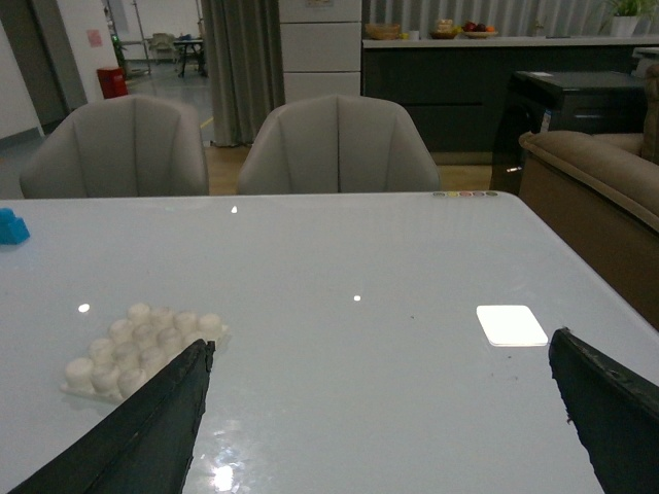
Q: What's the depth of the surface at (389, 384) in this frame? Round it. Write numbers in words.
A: Forty-three centimetres
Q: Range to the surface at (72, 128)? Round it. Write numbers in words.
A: One hundred centimetres
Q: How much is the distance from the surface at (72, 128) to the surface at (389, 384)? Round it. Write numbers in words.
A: One hundred one centimetres
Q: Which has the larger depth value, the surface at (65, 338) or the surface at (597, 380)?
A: The surface at (65, 338)
